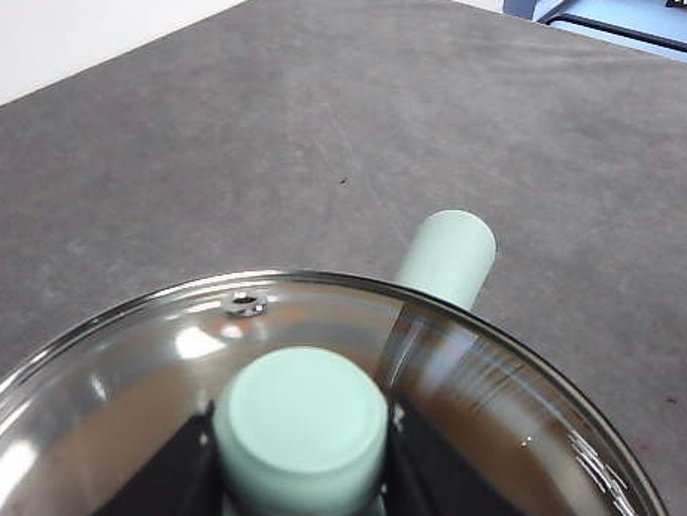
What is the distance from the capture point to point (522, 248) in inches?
17.66

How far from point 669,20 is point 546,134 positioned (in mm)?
2854

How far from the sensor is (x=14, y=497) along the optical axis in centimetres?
15.2

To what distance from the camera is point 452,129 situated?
56.0 centimetres

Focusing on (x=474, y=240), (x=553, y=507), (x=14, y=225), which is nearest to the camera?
(x=553, y=507)

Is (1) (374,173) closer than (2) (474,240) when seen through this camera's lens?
No

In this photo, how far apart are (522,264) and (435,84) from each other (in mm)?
247

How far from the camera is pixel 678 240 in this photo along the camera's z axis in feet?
1.515

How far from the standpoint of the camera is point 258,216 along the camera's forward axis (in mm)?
460

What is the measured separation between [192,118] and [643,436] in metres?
0.398

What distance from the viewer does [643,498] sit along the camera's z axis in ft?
0.510

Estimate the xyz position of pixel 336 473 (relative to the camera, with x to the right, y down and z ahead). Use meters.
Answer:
(-0.001, 0.033, 0.103)

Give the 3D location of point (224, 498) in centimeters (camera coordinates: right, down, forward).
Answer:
(-1.9, 3.8, 10.6)

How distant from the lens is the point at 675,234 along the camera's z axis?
46.6cm

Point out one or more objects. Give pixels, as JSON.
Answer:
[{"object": "glass disc", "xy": [114, 407]}]

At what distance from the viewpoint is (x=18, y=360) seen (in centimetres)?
35.4

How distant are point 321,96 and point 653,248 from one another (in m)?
0.293

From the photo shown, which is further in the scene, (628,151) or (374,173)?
(628,151)
